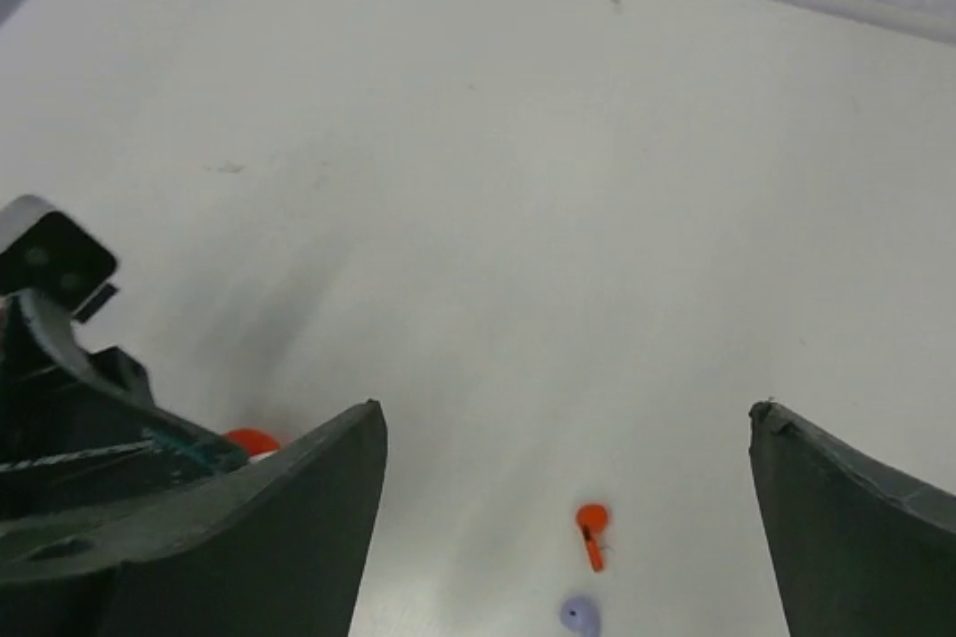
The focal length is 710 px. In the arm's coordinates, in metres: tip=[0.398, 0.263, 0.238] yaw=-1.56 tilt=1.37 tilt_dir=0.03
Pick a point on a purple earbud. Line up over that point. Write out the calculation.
Purple earbud: pixel (578, 614)
Where the gripper would land: (609, 576)
Error right in the picture ~ -0.014 m
Error up in the picture ~ -0.018 m
Picture right, in the arm's axes = (cos(yaw), sin(yaw)) = (cos(-1.56), sin(-1.56)) = (0.011, -1.000)
Picture up, in the arm's axes = (-sin(yaw), cos(yaw)) = (1.000, 0.011)
Move = error right * picture right + error up * picture up = -0.014 * (0.011, -1.000) + (-0.018) * (1.000, 0.011) = (-0.018, 0.014) m
Target = tip + move = (0.398, 0.263) + (-0.018, 0.014) = (0.380, 0.277) m
Length of the move = sqrt((-0.018)**2 + 0.014**2) = 0.023 m
Lined up to begin with (within 0.02 m)? 0.023 >= 0.02, so no
